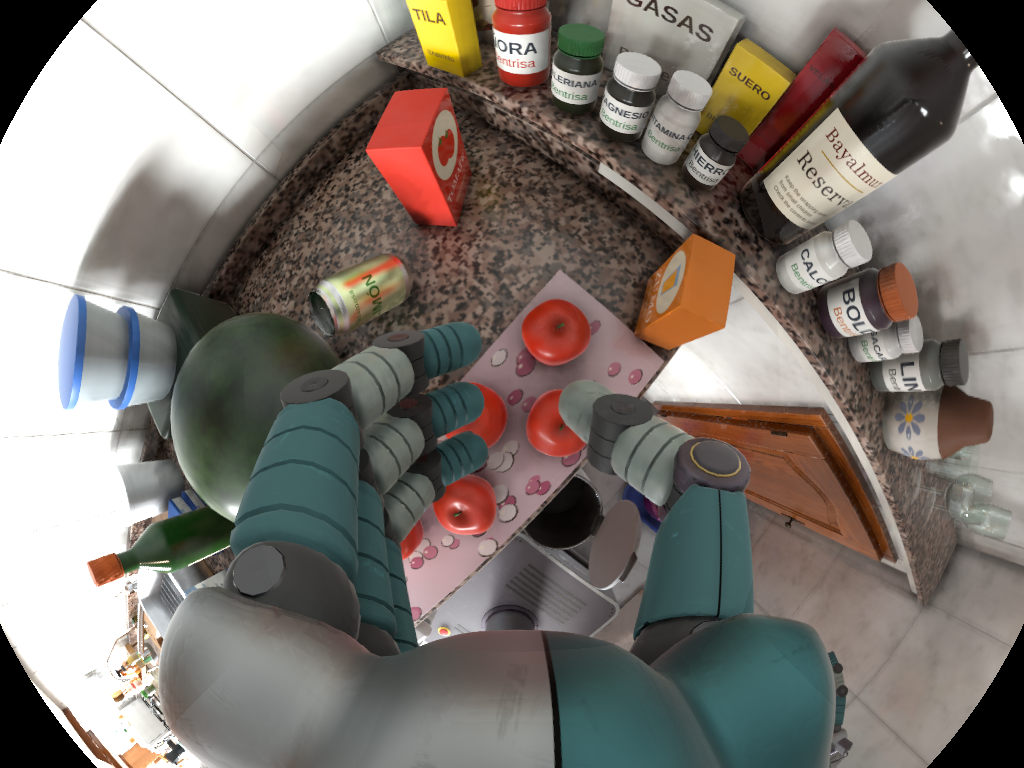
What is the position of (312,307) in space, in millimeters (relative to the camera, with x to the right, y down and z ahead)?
(-221, -85, 326)

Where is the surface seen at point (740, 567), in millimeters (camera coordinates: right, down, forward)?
(68, 55, 75)

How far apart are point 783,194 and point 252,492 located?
388 millimetres

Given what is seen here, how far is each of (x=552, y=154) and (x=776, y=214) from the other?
299mm

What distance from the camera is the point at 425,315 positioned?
407mm

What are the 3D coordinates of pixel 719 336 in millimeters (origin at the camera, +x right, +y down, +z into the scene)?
(355, -81, 505)

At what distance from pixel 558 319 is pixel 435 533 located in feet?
0.977

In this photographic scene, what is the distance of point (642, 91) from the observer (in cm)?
20.5

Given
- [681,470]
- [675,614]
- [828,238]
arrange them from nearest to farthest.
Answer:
1. [675,614]
2. [681,470]
3. [828,238]

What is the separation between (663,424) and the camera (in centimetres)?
15.0

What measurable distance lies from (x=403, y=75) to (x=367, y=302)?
422mm

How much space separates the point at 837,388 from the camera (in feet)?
0.851

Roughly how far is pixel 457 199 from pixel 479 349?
0.972 ft

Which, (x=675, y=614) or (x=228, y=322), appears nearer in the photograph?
(x=675, y=614)

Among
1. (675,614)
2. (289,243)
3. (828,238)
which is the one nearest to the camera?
(675,614)

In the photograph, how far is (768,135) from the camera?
215 millimetres

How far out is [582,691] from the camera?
0.085 ft

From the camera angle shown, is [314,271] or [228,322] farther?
[314,271]

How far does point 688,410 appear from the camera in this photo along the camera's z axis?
903 mm

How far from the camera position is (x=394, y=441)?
0.149m

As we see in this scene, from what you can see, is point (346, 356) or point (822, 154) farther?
point (346, 356)

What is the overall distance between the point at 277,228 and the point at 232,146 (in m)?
0.176

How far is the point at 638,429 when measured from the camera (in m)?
0.147
